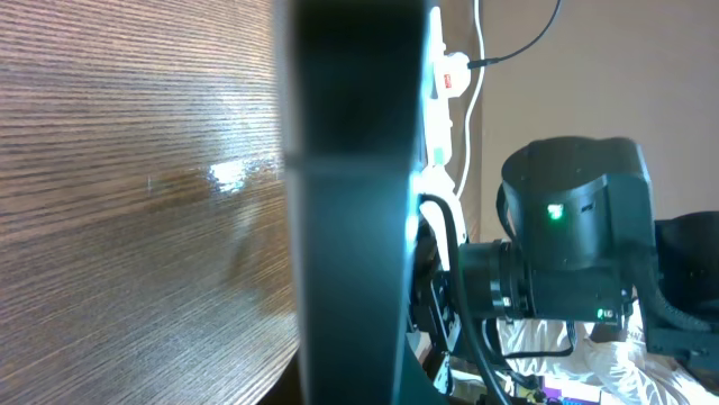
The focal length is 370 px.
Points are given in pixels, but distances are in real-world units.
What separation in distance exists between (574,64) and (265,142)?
77.7cm

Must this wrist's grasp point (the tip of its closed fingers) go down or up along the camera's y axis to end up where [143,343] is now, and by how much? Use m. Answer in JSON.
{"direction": "down", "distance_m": 0.031}

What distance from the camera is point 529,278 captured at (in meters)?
0.245

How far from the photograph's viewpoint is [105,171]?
0.489ft

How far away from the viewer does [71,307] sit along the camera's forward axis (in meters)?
0.141

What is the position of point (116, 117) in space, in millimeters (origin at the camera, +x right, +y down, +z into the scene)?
(-103, -36, 152)

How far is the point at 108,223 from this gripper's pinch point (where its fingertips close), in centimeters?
12.1

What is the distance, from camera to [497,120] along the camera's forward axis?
33.56 inches

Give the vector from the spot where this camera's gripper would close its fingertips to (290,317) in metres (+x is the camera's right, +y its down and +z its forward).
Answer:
(-0.049, 0.049, 0.168)

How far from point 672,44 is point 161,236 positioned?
917 millimetres

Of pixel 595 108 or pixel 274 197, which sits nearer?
pixel 274 197

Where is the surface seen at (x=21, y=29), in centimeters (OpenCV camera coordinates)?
(-11.6, -6.0, 12.4)

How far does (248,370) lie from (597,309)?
0.225 m

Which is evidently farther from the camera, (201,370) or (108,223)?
(201,370)

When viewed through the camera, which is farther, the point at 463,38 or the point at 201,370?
the point at 463,38

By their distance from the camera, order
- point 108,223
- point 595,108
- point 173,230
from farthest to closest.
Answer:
point 595,108
point 173,230
point 108,223

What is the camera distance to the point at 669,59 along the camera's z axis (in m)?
0.692

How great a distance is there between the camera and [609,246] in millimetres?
211

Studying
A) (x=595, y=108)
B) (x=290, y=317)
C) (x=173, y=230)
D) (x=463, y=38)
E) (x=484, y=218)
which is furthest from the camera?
(x=484, y=218)

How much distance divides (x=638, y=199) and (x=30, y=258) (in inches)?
10.79

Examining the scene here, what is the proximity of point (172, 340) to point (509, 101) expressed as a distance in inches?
33.04

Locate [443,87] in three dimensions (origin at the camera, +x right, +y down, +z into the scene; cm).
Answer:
(10.2, -14.3, 44.7)

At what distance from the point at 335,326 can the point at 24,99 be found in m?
0.144

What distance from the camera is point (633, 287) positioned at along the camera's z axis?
0.218 m

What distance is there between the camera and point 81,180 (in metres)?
0.142

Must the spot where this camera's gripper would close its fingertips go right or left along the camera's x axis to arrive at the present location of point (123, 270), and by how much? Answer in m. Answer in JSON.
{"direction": "left", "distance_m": 0.103}

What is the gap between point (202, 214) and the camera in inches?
7.58
